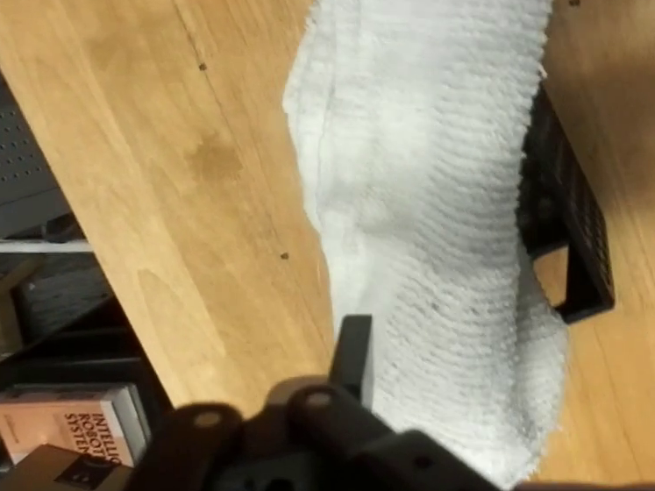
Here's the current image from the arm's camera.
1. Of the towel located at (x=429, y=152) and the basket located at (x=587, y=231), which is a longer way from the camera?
The basket is deeper.
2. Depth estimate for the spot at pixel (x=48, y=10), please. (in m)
It's about 0.46 m away.
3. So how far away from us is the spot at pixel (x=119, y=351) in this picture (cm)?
That's 117 cm.
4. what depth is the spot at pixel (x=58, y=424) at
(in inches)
It's roughly 45 in from the lens.
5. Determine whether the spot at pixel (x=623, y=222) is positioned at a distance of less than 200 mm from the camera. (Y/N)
N
